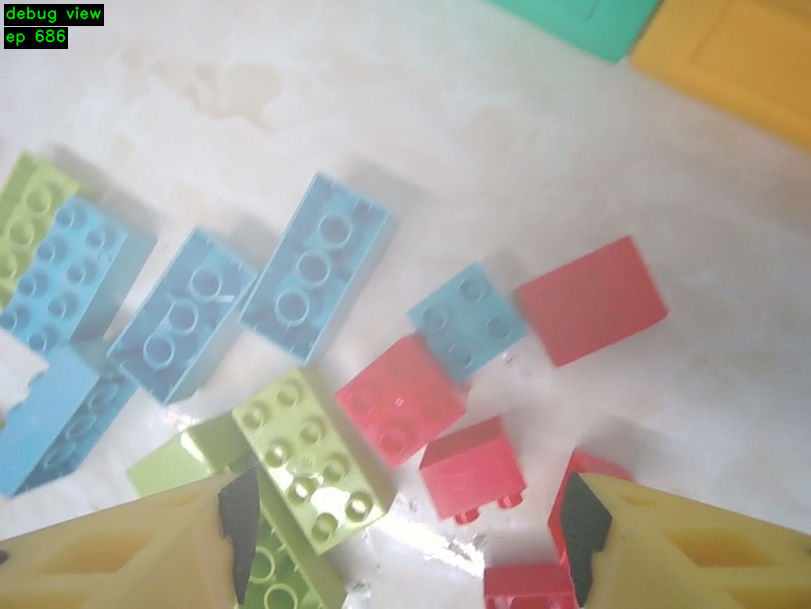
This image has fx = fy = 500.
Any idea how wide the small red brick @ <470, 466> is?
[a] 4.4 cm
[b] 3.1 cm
[b]
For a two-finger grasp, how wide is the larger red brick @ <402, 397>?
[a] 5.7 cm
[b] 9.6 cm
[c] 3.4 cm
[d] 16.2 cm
[c]
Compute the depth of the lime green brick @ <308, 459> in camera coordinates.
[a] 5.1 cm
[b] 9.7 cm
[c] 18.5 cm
[c]
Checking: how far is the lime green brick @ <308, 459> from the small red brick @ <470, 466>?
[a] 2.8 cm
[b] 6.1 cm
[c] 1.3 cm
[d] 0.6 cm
[b]
